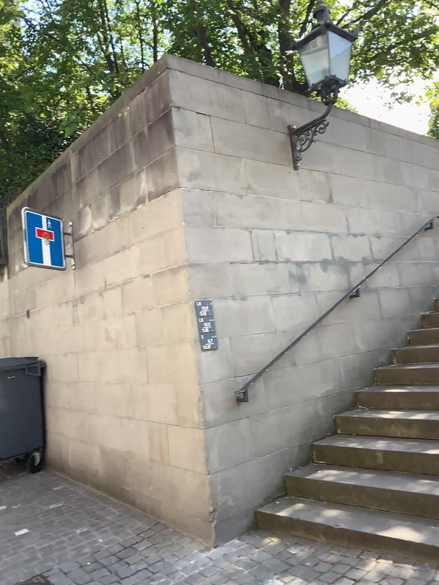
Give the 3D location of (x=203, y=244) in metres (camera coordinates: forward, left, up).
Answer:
(3.57, 0.12, 0.34)

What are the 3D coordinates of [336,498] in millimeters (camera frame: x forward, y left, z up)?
(3262, -774, -1388)

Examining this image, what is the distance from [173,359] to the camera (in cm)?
356

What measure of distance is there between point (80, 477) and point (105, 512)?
103 cm

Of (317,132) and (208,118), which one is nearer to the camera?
(208,118)

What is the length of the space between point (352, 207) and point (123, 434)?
3032 millimetres

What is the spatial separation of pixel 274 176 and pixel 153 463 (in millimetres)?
2563

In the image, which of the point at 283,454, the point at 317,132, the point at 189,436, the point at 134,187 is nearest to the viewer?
the point at 189,436

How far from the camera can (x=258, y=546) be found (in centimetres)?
311

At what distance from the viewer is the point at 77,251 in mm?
4922

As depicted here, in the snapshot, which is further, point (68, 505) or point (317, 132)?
point (317, 132)

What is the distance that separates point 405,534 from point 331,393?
4.87 ft

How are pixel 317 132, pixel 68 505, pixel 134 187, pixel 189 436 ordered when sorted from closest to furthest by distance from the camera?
pixel 189 436
pixel 134 187
pixel 68 505
pixel 317 132

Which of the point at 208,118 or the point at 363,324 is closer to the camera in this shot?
the point at 208,118

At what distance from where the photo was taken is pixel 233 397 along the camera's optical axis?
352cm

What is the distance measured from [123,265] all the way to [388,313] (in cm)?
267

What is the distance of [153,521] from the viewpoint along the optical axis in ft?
12.2

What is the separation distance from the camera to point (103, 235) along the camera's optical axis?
4.48 metres

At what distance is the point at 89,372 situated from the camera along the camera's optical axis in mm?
4742

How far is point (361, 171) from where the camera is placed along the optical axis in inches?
196

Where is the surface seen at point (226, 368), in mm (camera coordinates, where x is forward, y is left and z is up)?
(3523, -43, -557)

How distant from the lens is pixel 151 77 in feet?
12.2

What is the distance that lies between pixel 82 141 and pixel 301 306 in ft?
8.96
